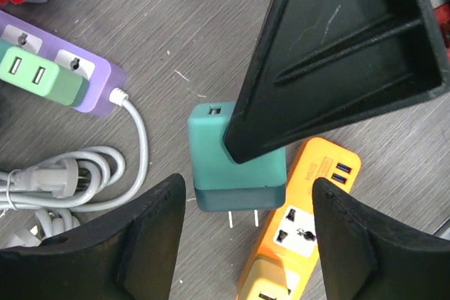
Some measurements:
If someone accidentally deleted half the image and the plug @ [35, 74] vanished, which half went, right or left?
left

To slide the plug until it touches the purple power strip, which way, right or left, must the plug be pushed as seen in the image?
right

